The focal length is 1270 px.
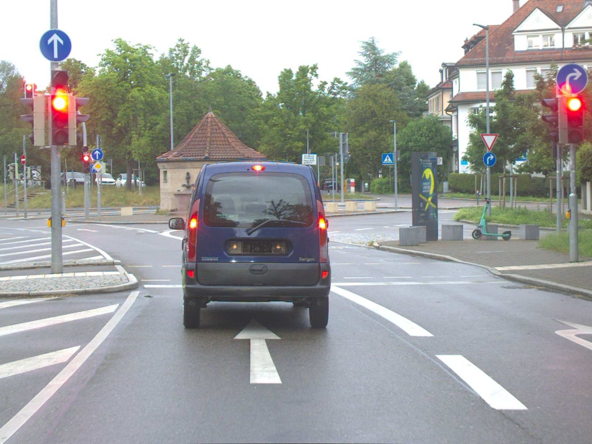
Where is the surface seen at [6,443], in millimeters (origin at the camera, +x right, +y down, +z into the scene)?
(-1778, 1347, 7766)

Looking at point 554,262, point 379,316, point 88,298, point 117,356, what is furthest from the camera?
point 554,262

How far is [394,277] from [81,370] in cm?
1193

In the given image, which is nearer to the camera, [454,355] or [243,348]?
[454,355]

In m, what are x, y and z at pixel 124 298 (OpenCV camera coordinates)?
(-2.46, 1.09, 18.20)

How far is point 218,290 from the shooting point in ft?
43.7

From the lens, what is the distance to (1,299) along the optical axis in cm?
1842

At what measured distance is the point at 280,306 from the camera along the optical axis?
1344cm

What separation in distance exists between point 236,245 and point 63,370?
120 inches

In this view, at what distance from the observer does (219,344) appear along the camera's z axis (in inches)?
508

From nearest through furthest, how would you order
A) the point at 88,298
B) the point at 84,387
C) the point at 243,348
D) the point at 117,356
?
the point at 84,387 → the point at 117,356 → the point at 243,348 → the point at 88,298

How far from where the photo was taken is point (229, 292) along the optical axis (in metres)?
13.3

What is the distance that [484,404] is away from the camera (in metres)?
9.22

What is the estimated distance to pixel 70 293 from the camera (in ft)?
60.3

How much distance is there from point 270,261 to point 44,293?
6.08m

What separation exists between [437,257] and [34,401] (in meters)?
19.9

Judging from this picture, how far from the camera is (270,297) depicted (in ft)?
43.5

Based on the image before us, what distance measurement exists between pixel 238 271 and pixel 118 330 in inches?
62.7

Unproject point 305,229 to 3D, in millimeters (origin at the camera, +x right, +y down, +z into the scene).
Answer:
(99, 77, 13336)

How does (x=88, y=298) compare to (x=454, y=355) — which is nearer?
(x=454, y=355)

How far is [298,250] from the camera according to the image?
1337cm

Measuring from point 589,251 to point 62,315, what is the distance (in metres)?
14.0
